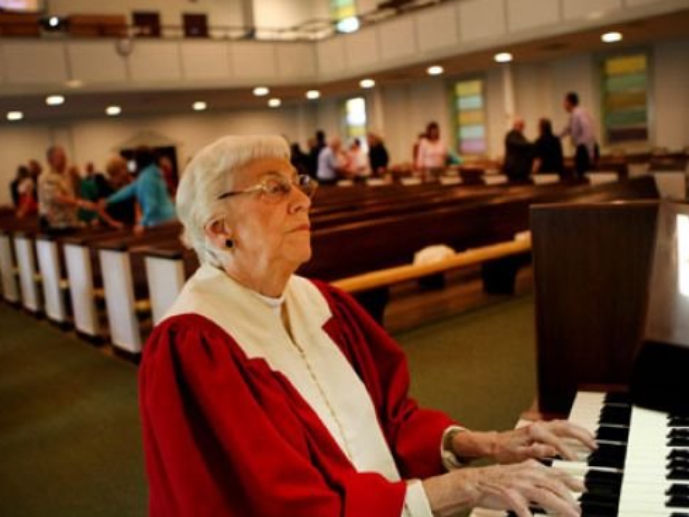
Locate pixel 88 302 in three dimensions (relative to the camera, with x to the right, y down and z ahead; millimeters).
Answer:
(-2117, 361, 6423)

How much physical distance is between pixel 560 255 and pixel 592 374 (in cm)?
41

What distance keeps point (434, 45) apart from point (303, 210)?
42.8 ft

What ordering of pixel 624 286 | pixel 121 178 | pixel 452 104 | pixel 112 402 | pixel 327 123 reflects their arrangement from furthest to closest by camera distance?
pixel 327 123 > pixel 452 104 > pixel 121 178 > pixel 112 402 > pixel 624 286

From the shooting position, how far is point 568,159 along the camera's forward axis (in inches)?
551

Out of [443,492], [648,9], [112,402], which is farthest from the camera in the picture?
[648,9]

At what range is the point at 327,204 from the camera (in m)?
8.25

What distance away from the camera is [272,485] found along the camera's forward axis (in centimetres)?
142

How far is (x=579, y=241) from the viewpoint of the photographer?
2.54 metres

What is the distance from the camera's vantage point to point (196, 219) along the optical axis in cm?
179

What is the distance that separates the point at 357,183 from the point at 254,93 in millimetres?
5023

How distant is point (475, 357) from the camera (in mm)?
5052

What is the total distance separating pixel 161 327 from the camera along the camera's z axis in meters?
1.59

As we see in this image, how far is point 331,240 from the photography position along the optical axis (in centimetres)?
563

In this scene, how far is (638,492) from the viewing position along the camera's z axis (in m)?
1.38

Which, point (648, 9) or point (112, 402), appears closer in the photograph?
point (112, 402)

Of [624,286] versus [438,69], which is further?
[438,69]

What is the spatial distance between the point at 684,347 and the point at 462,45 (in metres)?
13.5

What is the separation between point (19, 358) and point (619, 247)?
5105 mm

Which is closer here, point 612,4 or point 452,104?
point 612,4

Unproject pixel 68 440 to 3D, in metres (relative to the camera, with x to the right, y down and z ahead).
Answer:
(-1.49, 0.98, 4.20)

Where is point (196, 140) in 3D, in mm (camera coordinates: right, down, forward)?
(-4148, -3319, 21811)

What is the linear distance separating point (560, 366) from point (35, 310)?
646cm
